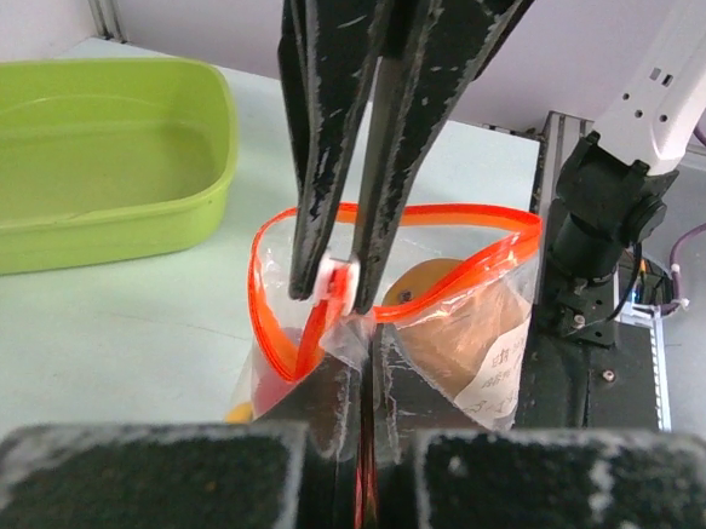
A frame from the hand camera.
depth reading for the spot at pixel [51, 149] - 622mm.
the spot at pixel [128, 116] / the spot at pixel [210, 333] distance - 343mm.
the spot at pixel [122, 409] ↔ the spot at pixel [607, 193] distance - 422mm.
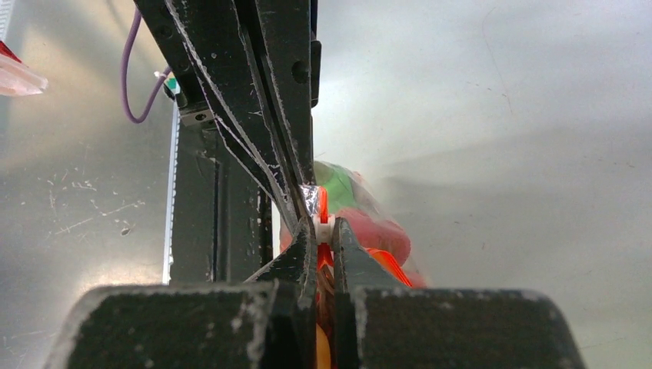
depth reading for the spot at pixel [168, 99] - 489mm.
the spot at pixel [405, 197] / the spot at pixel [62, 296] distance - 456mm.
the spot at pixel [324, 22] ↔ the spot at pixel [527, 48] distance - 278mm.
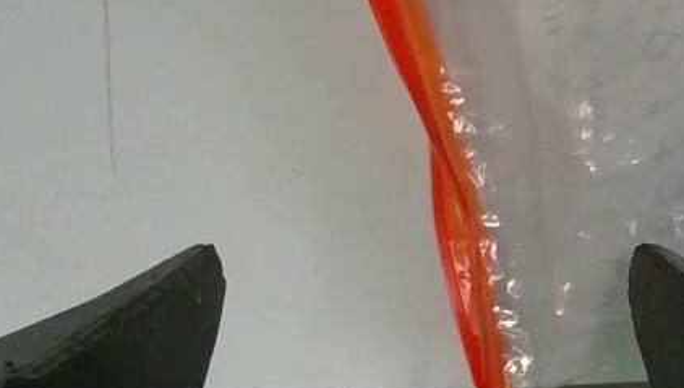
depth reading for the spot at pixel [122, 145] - 200mm.
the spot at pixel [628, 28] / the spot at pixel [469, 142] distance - 56mm.
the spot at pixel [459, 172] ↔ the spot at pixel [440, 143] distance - 13mm.
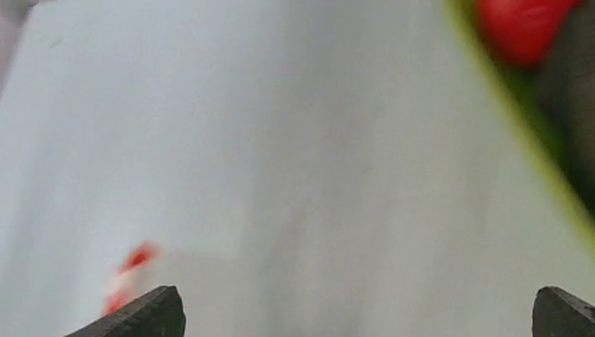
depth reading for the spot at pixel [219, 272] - 502mm.
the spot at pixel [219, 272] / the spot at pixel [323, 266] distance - 98mm.
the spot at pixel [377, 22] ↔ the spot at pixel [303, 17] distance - 82mm.
